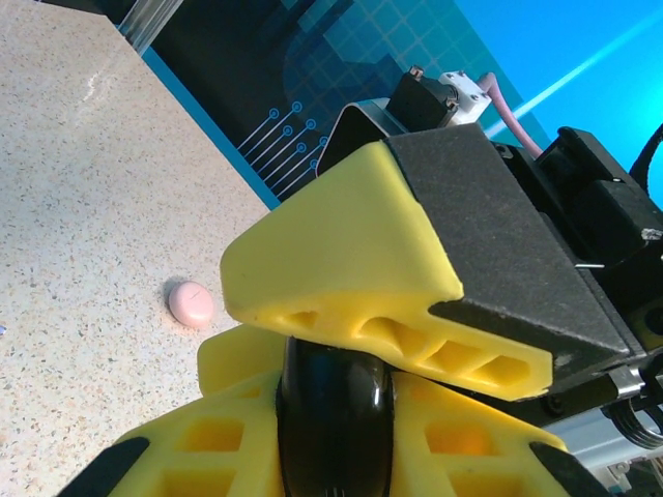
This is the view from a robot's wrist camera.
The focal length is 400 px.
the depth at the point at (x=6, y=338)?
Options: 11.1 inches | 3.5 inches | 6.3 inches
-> 11.1 inches
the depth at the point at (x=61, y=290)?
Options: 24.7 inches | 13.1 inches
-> 13.1 inches
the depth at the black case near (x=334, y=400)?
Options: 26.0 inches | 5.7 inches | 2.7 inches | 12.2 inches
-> 2.7 inches
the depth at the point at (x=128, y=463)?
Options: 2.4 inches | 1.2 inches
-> 2.4 inches
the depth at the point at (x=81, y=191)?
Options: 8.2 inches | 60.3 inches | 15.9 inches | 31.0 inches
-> 15.9 inches
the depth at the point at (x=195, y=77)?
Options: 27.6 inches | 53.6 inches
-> 27.6 inches
